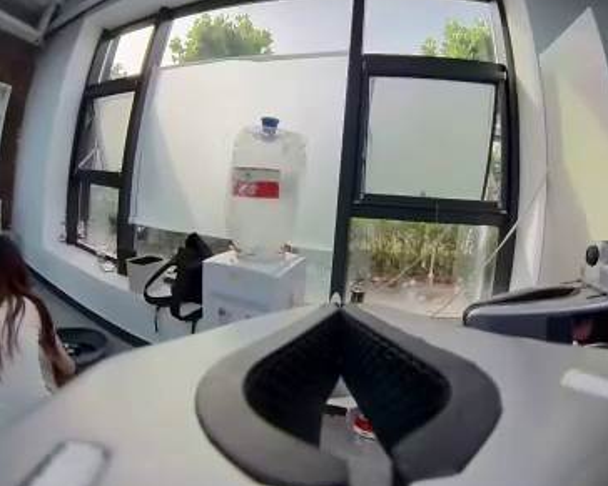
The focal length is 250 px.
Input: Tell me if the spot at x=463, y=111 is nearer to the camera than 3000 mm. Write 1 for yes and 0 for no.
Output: 1
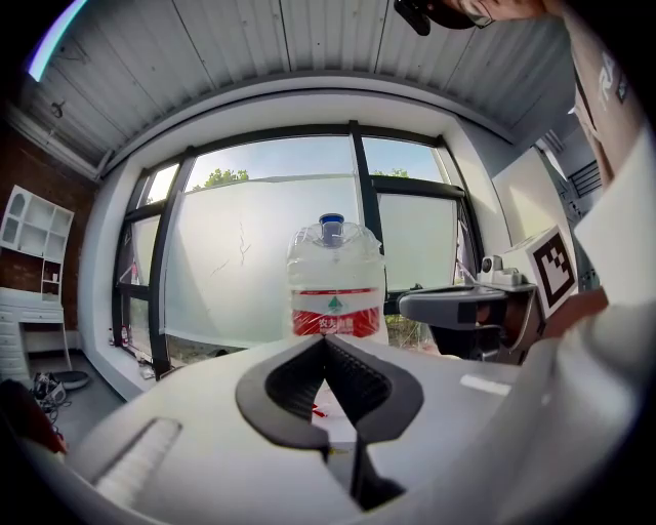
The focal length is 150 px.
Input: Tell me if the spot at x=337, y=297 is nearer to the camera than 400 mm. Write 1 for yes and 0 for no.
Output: 1
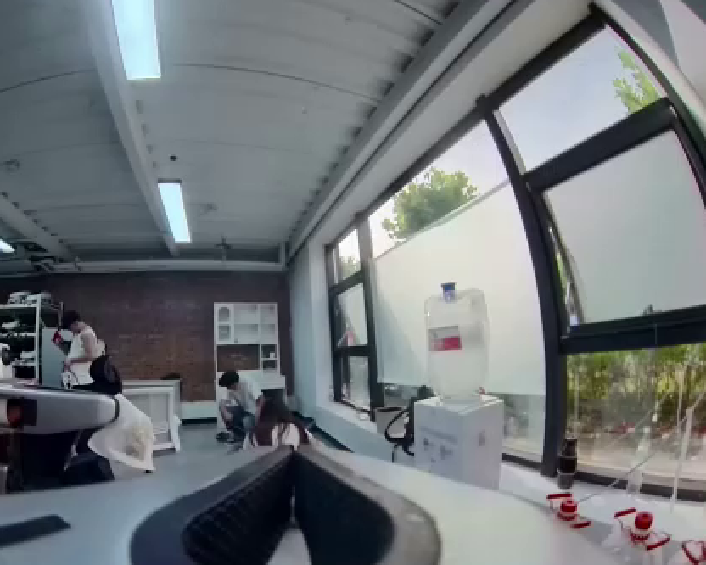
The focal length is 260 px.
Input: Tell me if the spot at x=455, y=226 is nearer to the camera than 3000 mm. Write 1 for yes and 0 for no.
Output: 1
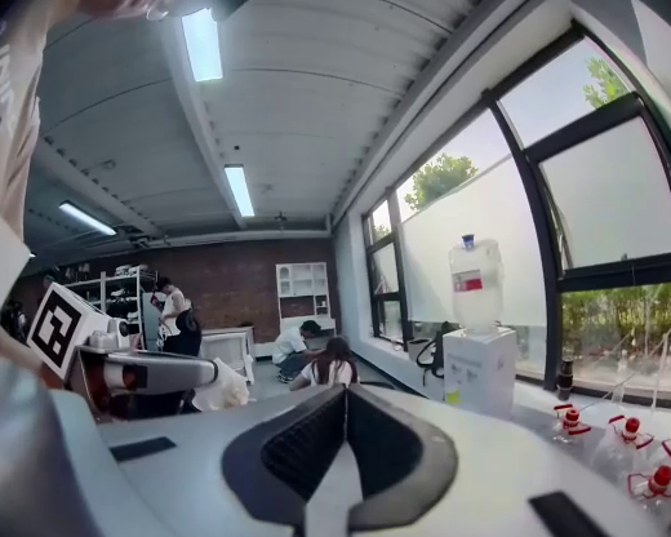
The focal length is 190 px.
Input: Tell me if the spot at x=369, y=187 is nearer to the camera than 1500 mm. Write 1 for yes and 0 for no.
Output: 0
